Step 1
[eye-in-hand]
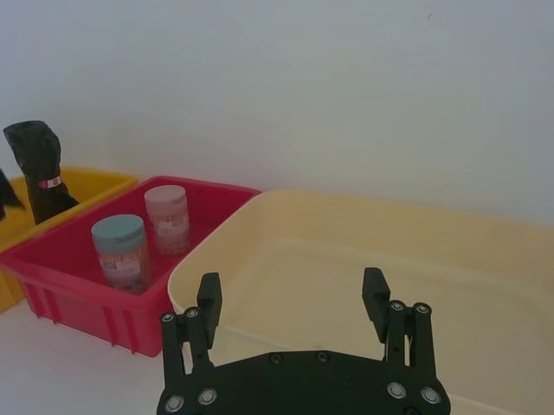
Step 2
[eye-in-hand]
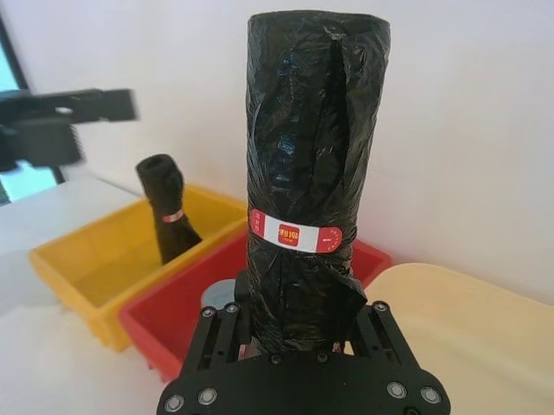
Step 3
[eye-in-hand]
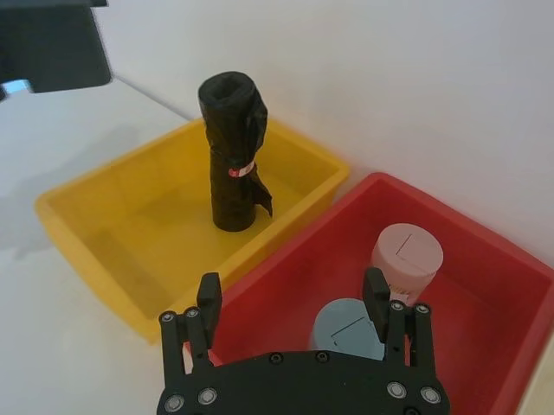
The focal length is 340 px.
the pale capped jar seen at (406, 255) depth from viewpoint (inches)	10
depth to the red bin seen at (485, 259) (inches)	11
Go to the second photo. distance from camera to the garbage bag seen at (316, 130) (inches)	4
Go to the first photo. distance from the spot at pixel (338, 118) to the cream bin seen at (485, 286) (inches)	10
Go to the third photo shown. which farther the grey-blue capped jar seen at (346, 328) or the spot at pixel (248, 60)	spot at pixel (248, 60)
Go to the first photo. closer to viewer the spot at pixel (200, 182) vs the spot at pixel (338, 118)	spot at pixel (338, 118)
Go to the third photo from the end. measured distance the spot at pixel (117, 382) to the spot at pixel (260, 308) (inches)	6
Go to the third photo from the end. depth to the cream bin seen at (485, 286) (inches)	15
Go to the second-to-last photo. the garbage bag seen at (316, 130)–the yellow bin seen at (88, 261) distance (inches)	19
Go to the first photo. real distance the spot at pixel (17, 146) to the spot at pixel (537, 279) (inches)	24
